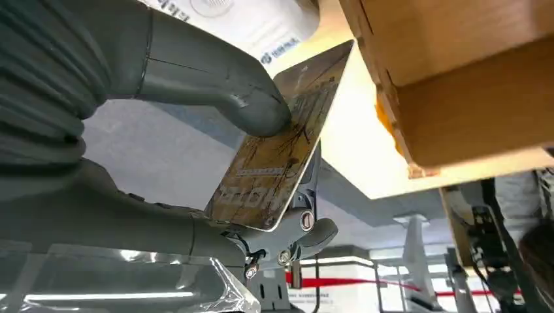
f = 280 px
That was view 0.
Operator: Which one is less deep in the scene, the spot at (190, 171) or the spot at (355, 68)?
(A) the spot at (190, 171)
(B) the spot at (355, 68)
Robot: (B) the spot at (355, 68)
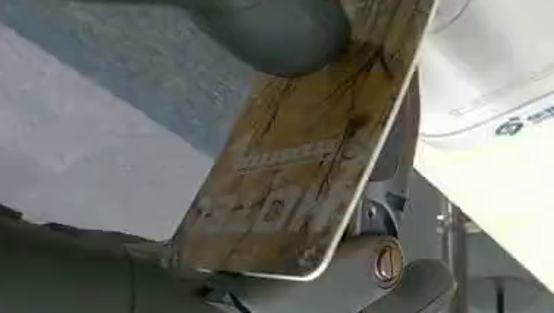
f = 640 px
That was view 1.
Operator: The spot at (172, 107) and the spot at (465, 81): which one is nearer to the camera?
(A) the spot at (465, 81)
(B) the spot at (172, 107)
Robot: (A) the spot at (465, 81)
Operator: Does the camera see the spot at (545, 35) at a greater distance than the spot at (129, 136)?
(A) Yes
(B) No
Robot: (B) No
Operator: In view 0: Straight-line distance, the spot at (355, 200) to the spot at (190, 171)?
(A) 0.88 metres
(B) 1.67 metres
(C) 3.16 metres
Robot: (B) 1.67 metres
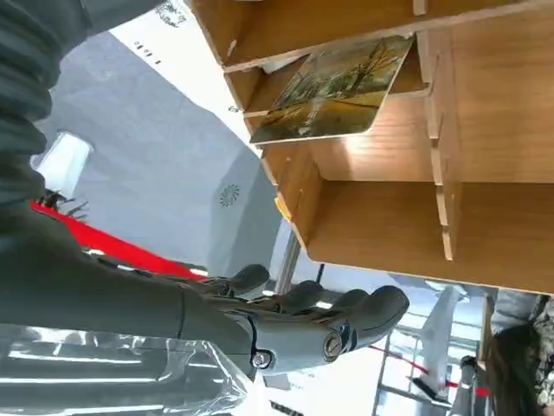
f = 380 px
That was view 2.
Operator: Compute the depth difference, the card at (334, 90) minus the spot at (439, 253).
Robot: -0.06 metres
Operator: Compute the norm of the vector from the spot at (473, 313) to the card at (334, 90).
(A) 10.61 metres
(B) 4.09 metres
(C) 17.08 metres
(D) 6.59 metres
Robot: (B) 4.09 metres
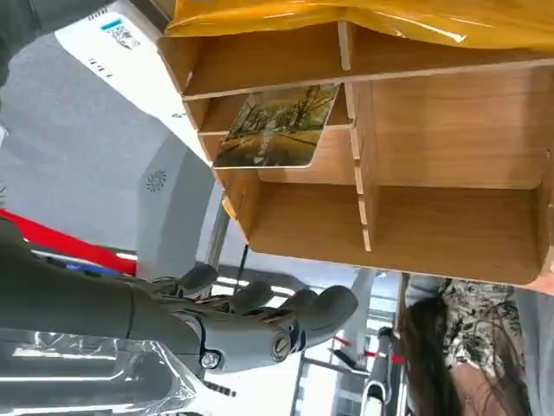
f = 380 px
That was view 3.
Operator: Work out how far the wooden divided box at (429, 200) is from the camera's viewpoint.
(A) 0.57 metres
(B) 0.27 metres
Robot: (B) 0.27 metres
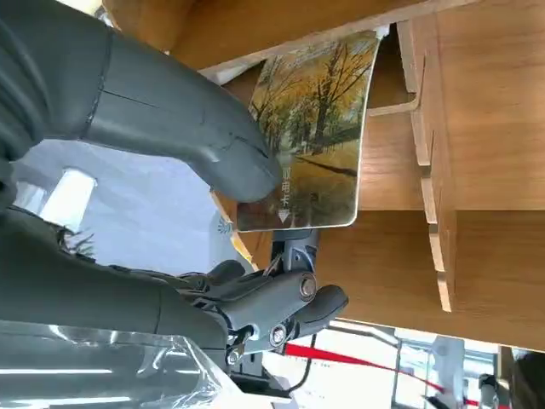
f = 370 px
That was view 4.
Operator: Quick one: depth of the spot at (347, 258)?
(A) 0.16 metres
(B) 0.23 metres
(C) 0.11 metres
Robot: (B) 0.23 metres
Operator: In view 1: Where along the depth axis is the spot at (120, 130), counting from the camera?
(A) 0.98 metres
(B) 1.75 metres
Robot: (B) 1.75 metres
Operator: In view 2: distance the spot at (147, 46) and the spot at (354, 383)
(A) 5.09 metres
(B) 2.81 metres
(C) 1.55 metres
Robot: (A) 5.09 metres
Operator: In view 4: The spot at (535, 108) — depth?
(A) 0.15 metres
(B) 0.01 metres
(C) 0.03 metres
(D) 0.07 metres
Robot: (A) 0.15 metres
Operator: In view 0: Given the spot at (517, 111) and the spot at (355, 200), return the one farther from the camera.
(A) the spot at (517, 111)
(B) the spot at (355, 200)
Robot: (B) the spot at (355, 200)
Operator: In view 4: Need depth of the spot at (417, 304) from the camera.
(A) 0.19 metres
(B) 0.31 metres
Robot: (A) 0.19 metres
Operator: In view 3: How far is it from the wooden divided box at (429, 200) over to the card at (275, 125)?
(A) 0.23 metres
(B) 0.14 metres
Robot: (B) 0.14 metres
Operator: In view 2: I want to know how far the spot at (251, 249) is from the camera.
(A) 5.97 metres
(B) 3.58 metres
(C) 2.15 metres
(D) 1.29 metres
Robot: (D) 1.29 metres
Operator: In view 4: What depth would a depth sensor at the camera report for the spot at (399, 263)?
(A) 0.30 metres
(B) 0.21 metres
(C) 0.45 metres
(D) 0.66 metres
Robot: (B) 0.21 metres
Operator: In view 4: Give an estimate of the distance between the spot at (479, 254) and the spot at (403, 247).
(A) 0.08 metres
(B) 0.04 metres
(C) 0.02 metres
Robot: (B) 0.04 metres
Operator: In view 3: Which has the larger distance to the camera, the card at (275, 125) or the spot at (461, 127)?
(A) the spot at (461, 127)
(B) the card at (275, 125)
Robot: (A) the spot at (461, 127)
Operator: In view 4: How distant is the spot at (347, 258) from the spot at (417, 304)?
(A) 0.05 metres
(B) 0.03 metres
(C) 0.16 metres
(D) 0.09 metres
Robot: (A) 0.05 metres
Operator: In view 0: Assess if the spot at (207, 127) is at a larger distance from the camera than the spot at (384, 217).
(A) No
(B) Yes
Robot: (A) No
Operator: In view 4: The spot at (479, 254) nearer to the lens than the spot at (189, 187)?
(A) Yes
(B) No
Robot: (A) Yes
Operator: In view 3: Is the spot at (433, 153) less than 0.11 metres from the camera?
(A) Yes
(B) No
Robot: (B) No
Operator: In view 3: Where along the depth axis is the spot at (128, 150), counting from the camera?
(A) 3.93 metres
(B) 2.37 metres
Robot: (B) 2.37 metres
